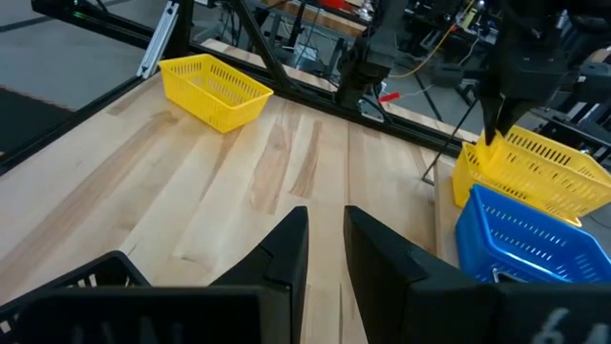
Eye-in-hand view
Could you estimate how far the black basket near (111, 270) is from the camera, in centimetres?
22.6 centimetres.
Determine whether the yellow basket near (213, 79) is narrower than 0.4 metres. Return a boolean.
True
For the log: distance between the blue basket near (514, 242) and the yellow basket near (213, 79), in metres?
0.522 metres.
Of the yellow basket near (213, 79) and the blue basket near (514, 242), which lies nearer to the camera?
The blue basket.
